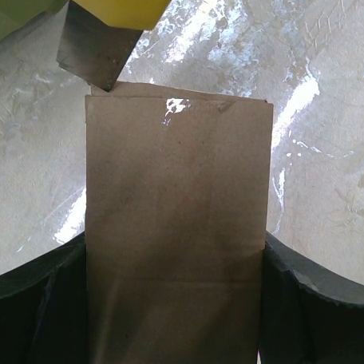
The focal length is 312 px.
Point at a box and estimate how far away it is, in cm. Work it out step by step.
Location: (175, 221)
Endpoints: (85, 223), (266, 223)
Apparent size = 266 - 85 = 181 px
Physical size ≈ 6.0 cm
Distance from the camera = focal length × physical size / apparent size = 312 × 6.0 / 181 = 10.3 cm
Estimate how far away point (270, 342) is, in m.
0.100
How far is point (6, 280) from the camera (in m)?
0.077
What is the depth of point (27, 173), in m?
0.206
